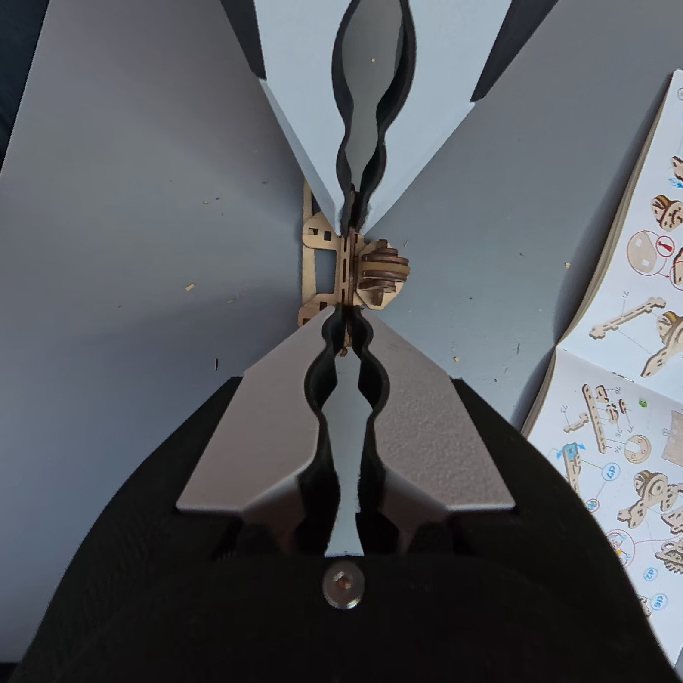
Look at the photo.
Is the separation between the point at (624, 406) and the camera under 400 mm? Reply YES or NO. YES
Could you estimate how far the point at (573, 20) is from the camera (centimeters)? 16.7 cm
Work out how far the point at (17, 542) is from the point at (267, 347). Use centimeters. 14.2 cm
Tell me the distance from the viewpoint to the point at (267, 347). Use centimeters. 16.5 cm
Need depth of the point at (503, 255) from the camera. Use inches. 6.7 in
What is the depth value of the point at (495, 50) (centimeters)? 8.8 cm
